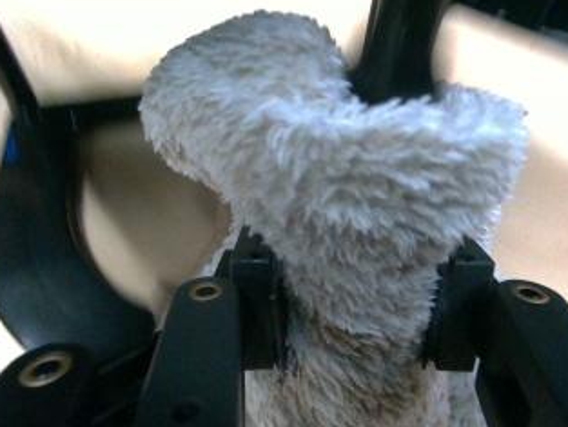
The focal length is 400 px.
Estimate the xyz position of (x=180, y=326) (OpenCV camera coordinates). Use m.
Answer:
(-0.016, 0.018, 0.064)

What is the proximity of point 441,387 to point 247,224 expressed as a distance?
0.057m

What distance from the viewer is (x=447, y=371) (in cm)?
8.0

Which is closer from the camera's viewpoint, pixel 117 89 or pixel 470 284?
pixel 470 284

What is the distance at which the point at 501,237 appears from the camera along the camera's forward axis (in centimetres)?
21.5

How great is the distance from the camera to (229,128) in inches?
3.38

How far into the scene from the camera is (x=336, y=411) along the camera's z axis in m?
0.085

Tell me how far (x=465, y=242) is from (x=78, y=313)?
16.9cm

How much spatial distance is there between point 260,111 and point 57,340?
14.8 centimetres

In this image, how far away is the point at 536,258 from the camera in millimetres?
205

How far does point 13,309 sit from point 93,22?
0.304 metres

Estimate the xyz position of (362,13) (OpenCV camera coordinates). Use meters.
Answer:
(0.084, -0.213, 0.415)

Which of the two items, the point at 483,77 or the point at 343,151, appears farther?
the point at 483,77

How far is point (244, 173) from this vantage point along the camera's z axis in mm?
85

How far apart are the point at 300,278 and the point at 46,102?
0.284 metres

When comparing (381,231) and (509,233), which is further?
(509,233)

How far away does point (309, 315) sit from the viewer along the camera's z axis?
0.083 meters

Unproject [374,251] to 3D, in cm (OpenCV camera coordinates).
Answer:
(1.8, 0.7, 7.7)

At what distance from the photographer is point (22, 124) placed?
0.253 metres

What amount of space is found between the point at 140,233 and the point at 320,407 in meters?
0.155

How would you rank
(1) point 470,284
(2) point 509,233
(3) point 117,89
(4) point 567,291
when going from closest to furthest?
(1) point 470,284, (4) point 567,291, (2) point 509,233, (3) point 117,89

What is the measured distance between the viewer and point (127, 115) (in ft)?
0.924

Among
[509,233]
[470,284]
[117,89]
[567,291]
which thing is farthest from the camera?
[117,89]
